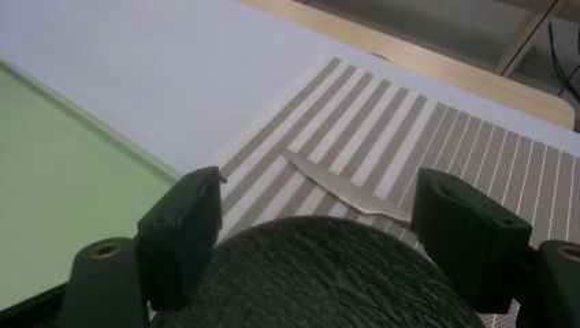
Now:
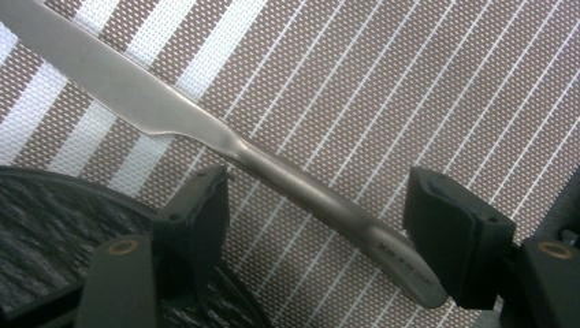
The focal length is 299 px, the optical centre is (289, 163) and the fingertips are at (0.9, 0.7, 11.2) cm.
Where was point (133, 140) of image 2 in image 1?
[356, 217]
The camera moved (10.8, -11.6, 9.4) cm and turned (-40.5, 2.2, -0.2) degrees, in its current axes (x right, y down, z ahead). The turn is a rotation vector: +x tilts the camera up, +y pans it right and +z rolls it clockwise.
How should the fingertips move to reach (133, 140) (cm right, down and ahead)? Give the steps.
Same point in image 1: (356, 217)
Lens distortion: small
Corrected for the turn = (356, 217) rotated by (40.5, -2.2, 0.2) degrees = (352, -11)
Parallax in x = 352 - 133 = 219 px
Pixels from centre = 352 - 289 = 63 px
Depth = (focal length × move right - pixels from centre × move ahead) / parallax = (299 × 10.8 - 63 × 9.4) / 219 = (3229.2 - 592.2) / 219 = 2637 / 219 = 12.0 cm
Right of the camera = (x - centre x) × depth / focal length = (133 - 289) × 12.0 / 299 = -6.3 cm
Down from the camera = (y - centre y) × depth / focal length = (140 - 163) × 12.0 / 299 = -0.9 cm
From the fingertips = (right, down, depth) - fingertips = (-6.3, -0.9, 12.0) - (0.9, 0.7, 11.2) = (-7.2, -1.6, 0.8) cm
Between the fingers? no
